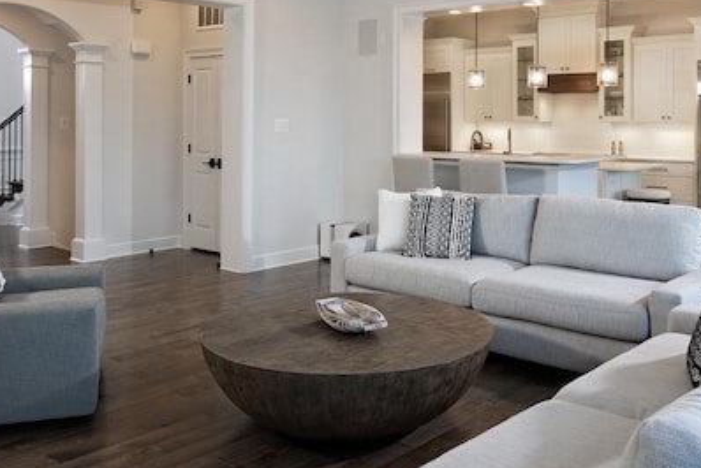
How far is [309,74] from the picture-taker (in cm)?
723

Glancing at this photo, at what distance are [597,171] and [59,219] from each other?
561 centimetres

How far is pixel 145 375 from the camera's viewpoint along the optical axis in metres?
4.07

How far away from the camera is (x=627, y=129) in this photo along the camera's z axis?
9409 mm

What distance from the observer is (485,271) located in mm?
4408

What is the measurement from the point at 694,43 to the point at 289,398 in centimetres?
748

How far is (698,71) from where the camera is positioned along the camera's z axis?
329 inches

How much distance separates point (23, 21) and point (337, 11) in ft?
10.5

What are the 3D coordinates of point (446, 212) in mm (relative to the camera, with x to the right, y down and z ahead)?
(599, -138, 4820)

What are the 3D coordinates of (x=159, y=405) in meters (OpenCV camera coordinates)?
(-0.86, 0.77, 3.65)

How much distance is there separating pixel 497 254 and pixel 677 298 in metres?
1.46

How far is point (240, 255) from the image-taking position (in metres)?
6.96

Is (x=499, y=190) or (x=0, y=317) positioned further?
(x=499, y=190)

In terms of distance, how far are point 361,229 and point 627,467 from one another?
5221 millimetres

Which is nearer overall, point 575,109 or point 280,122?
point 280,122

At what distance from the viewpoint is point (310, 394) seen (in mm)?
2798

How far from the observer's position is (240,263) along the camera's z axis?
6.96m

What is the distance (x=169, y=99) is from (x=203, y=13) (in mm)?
962

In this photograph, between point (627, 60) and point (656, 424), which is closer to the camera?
point (656, 424)

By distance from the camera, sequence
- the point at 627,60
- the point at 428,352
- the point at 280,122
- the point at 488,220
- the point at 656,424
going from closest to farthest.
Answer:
the point at 656,424 → the point at 428,352 → the point at 488,220 → the point at 280,122 → the point at 627,60

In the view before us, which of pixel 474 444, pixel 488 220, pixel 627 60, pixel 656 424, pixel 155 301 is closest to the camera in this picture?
pixel 656 424

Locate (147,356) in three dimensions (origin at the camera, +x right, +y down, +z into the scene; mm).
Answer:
(-1107, 664, 4404)

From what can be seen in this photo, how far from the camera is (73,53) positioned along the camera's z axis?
26.8ft
